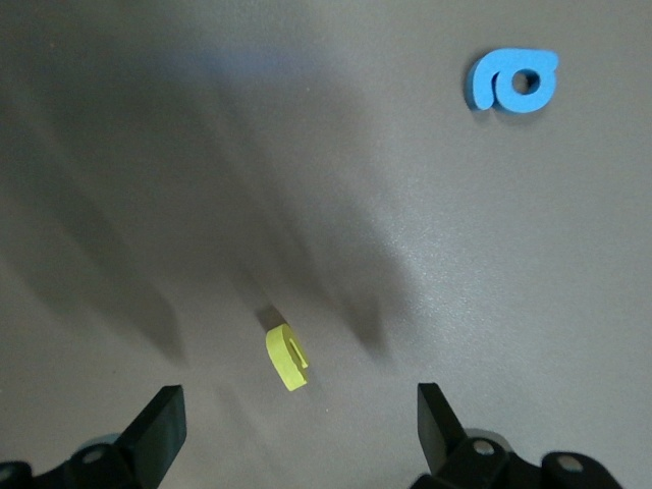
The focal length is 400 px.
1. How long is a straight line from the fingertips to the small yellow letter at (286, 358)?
I estimate 0.016 m.
